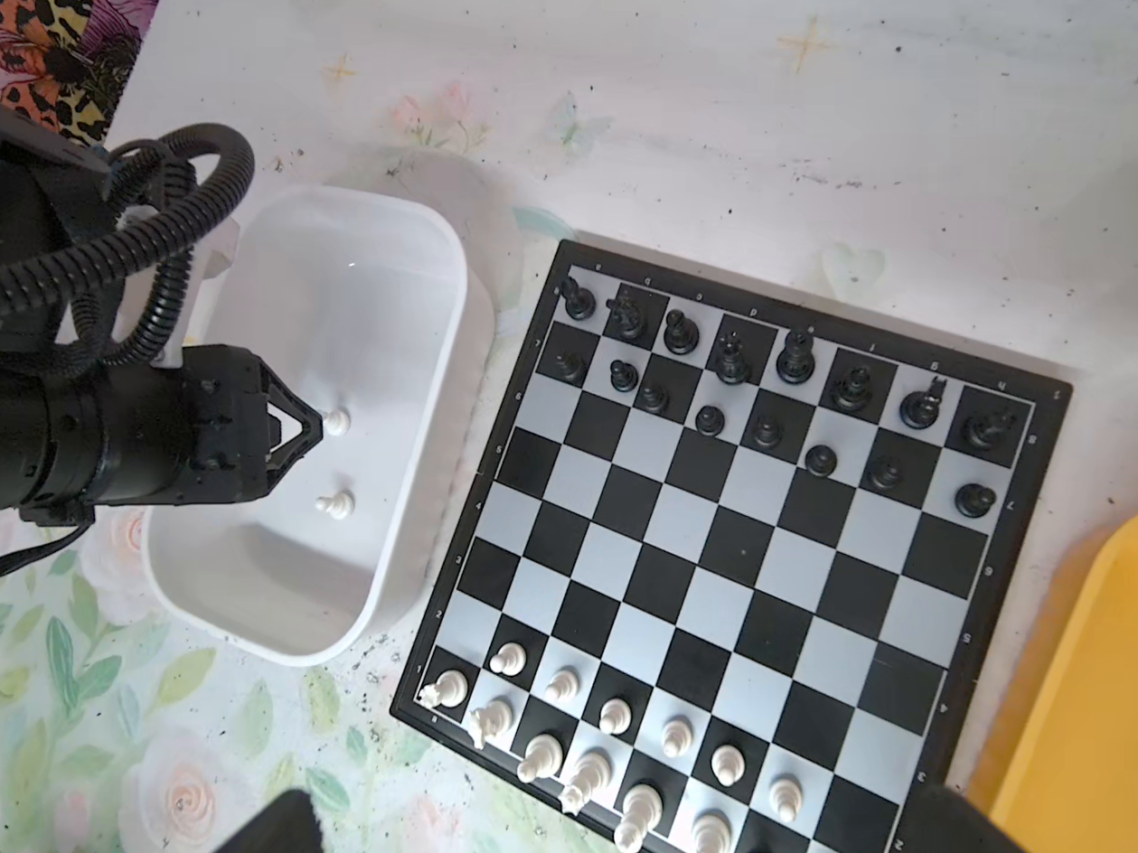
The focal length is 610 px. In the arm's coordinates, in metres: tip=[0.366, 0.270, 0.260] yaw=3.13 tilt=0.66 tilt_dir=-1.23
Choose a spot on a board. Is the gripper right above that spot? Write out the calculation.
Board: at (749, 593)
Going straight down, the gripper lands at: (722, 643)
Error right in the image: about 0.015 m
Error up in the image: about 0.024 m
Image right, in the arm's axes = (cos(yaw), sin(yaw)) = (cos(3.13), sin(3.13)) = (-1.000, 0.012)
Image up, in the arm's axes = (-sin(yaw), cos(yaw)) = (-0.012, -1.000)
Move = error right * image right + error up * image up = 0.015 * (-1.000, 0.012) + 0.024 * (-0.012, -1.000) = (-0.015, -0.024) m
Goal = tip + move = (0.366, 0.270) + (-0.015, -0.024) = (0.351, 0.246) m
Length of the move = sqrt((-0.015)^2 + (-0.024)^2) = 0.028 m
Lined up (within 0.02 m)? 0.028 >= 0.02, so no
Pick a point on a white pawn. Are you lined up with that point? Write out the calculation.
White pawn: at (442, 695)
Going straight down, the gripper lands at: (722, 643)
Error right in the image: about -0.149 m
Error up in the image: about -0.027 m
Image right, in the arm's axes = (cos(yaw), sin(yaw)) = (cos(3.13), sin(3.13)) = (-1.000, 0.012)
Image up, in the arm's axes = (-sin(yaw), cos(yaw)) = (-0.012, -1.000)
Move = error right * image right + error up * image up = -0.149 * (-1.000, 0.012) + (-0.027) * (-0.012, -1.000) = (0.149, 0.025) m
Goal = tip + move = (0.366, 0.270) + (0.149, 0.025) = (0.515, 0.295) m
Length of the move = sqrt(0.149^2 + 0.025^2) = 0.151 m
Lined up (within 0.02 m)? 0.151 >= 0.02, so no
